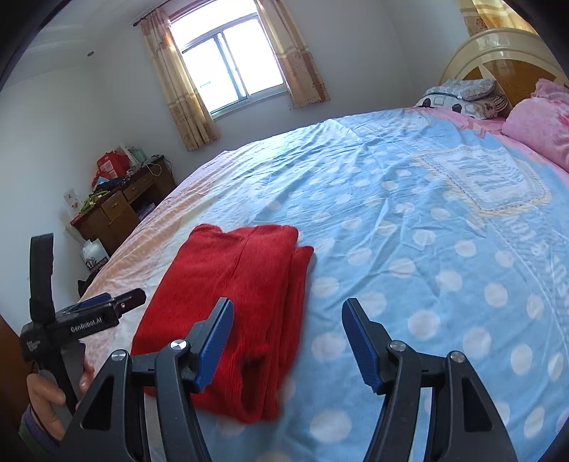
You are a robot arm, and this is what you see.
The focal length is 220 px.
viewer distance to the red box ... 5.2 feet
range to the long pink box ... not found
